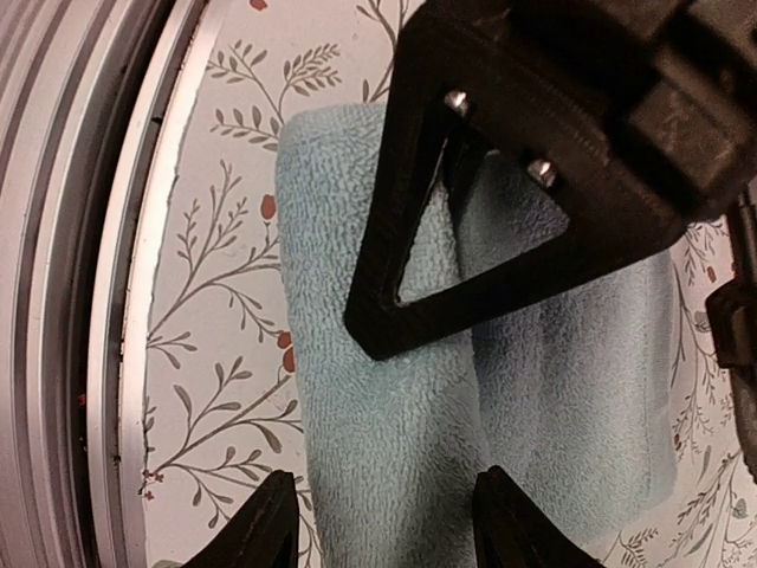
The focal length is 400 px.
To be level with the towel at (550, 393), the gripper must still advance 3.7 centimeters.
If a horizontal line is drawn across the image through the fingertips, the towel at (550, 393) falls above it.
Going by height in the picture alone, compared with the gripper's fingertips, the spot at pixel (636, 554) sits lower.
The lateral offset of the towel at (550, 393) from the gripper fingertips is 5.8 centimeters to the right.
